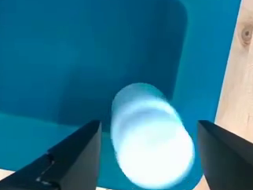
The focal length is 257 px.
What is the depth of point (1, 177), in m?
0.20
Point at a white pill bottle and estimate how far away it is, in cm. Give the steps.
Position in the image: (150, 136)
Edges: (115, 154), (181, 119)
Span in the image = √((181 − 115)² + (154 − 119)²) = 75 px
True span ≈ 3.1 cm
Distance = focal length × true span ÷ span in the image = 257 × 3.1 ÷ 75 = 10.6 cm
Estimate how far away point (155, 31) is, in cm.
18.5
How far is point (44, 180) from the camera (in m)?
0.06
